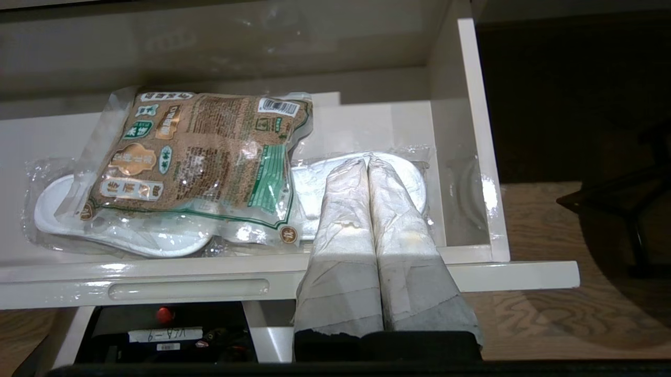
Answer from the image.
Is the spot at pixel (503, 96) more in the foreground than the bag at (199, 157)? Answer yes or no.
no
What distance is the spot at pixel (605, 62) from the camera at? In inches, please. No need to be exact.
Somewhere near 36 in.
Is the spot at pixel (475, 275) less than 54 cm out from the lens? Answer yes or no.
yes
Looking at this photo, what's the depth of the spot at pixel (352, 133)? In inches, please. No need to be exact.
Maybe 20 in.
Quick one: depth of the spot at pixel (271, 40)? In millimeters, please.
Roughly 424 mm from the viewpoint.
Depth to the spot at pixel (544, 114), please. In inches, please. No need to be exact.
Depth: 36 in.
